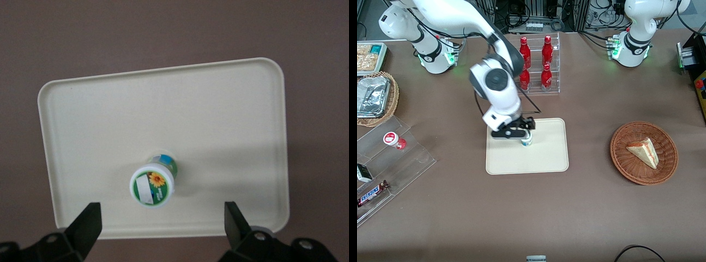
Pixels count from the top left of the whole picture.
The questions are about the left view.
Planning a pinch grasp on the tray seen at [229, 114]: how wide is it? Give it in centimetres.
~27.6 centimetres.

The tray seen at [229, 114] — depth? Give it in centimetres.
~32.2 centimetres.

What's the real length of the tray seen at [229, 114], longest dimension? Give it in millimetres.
~391 millimetres.

